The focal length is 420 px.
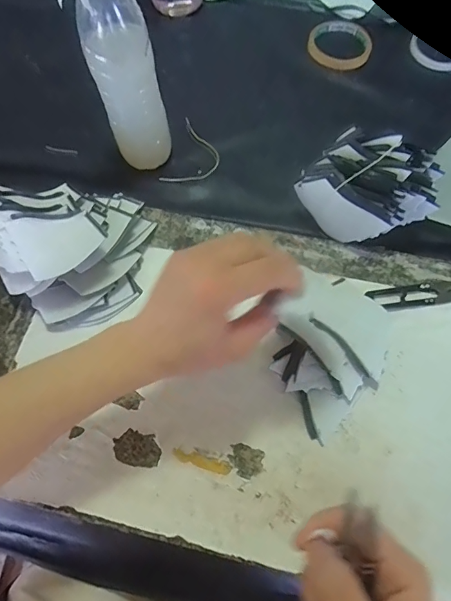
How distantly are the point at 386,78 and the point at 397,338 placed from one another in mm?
381

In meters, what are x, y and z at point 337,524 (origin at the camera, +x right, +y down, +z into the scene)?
(0.063, 0.125, 0.236)

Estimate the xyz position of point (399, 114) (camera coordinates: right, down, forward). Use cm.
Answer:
(22.6, -24.2, 54.8)

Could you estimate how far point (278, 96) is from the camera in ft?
1.872

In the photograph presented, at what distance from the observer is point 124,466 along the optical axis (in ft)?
1.163

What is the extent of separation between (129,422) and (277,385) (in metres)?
0.134

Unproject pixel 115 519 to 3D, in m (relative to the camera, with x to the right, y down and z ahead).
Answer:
(-0.088, 0.174, 0.335)

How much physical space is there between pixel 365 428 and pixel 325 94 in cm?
43.5

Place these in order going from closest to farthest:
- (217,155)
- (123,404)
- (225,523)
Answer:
(225,523) → (123,404) → (217,155)

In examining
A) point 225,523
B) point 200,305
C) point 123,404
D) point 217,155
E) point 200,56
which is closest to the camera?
point 200,305

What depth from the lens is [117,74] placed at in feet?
1.344

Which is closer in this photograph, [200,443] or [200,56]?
[200,443]

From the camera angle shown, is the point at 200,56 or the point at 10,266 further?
the point at 200,56

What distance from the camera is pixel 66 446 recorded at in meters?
0.361

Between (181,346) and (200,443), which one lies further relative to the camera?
(200,443)

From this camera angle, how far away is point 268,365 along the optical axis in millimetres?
380

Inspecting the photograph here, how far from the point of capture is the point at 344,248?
0.436 metres

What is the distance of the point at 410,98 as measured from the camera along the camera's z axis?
0.554m

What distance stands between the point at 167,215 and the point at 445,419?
33.4cm

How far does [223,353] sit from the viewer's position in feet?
0.898

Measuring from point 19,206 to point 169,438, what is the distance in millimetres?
254

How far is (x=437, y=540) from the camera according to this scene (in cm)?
32.3

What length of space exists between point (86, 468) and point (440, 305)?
0.356 metres
